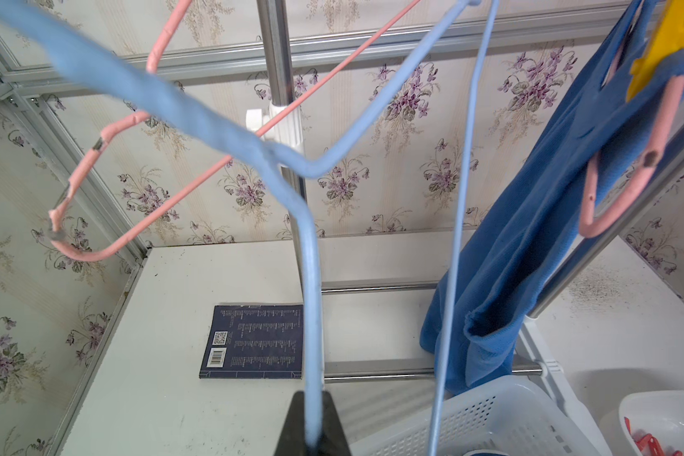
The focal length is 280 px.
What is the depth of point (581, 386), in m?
0.448
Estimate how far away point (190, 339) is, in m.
0.548
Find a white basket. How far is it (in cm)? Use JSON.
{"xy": [505, 416], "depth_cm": 38.6}
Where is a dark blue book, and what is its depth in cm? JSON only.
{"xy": [255, 347], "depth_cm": 52.0}
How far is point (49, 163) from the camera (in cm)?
52.7
